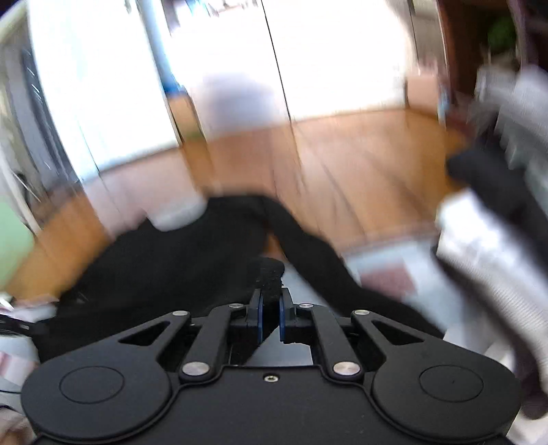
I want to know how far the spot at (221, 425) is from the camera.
approx. 4 centimetres

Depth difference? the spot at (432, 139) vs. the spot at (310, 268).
approx. 30 centimetres

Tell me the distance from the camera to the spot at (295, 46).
approx. 101 centimetres

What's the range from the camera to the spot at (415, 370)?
approx. 5 centimetres

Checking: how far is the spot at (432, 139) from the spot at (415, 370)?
approx. 81 centimetres

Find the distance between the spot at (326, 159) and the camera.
approx. 63 centimetres

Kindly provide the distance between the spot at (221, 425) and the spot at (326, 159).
approx. 65 centimetres

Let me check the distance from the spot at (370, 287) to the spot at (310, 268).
approx. 8 centimetres

